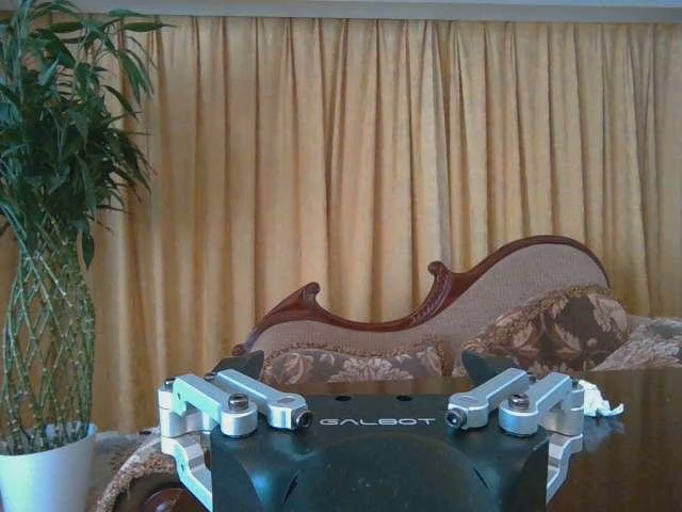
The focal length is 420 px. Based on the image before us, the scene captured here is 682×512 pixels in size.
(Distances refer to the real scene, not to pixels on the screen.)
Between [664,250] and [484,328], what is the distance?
5.471 ft

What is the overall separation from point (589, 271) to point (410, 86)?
53.90 inches

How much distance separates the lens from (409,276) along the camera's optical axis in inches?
93.39

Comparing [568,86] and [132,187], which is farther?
[568,86]

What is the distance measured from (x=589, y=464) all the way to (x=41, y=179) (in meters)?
1.81

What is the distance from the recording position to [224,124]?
7.614ft

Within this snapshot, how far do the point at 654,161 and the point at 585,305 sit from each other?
1548mm

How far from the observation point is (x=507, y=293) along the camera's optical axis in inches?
71.46

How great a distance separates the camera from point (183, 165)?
230.2cm

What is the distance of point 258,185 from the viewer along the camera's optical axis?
7.692ft

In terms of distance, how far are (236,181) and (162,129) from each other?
486mm

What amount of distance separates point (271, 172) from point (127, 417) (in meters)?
1.56

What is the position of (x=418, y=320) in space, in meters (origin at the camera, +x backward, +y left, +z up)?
(-1.844, -0.330, -0.260)

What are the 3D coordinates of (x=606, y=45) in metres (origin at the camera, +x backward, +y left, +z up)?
(-2.519, -1.594, 1.304)

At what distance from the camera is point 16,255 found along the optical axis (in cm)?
216.5

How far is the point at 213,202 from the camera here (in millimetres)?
2319

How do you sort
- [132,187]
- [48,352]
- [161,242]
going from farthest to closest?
[161,242] > [132,187] > [48,352]

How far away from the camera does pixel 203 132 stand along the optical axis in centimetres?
231.0

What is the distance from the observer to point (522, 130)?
2.48m

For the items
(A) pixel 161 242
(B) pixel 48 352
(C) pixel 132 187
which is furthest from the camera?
(A) pixel 161 242

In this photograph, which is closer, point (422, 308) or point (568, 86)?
point (422, 308)

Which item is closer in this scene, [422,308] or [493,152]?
[422,308]

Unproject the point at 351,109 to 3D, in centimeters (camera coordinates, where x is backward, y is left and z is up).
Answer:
(-239.3, -4.7, 86.5)
